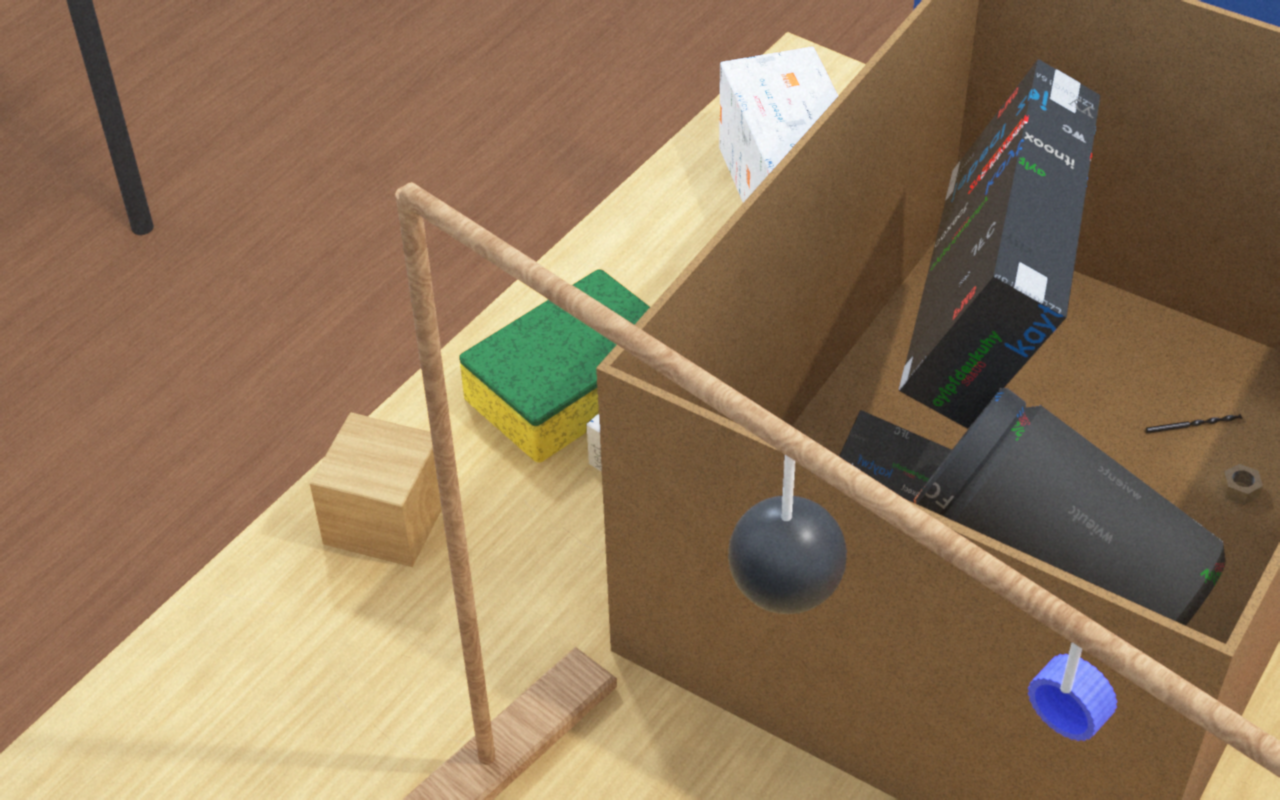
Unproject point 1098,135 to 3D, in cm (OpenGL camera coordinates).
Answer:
(27.0, 15.6, -114.8)

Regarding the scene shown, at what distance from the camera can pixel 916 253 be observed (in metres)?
1.23

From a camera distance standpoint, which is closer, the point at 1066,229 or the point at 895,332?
the point at 1066,229

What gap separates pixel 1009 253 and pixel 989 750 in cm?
23.1

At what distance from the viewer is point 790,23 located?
2.71m

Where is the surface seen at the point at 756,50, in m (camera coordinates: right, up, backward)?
(0.160, 0.479, -2.670)

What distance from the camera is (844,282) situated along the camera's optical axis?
1.12 metres

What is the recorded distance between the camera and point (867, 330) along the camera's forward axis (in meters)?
1.20

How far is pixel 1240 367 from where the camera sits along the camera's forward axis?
3.838 feet

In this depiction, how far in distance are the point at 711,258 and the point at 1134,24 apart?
317 mm

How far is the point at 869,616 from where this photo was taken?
888 mm

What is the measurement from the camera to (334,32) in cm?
271.5

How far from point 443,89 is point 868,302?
154.3 centimetres

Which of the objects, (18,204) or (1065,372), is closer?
(1065,372)

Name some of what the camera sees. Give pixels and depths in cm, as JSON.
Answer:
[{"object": "sponge", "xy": [545, 370], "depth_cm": 112.9}, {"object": "jar", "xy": [1074, 509], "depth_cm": 88.8}]

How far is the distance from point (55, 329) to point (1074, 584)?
5.825 ft

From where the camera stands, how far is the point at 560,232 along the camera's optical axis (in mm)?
2429

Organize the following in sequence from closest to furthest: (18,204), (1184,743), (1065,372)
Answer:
(1184,743) → (1065,372) → (18,204)
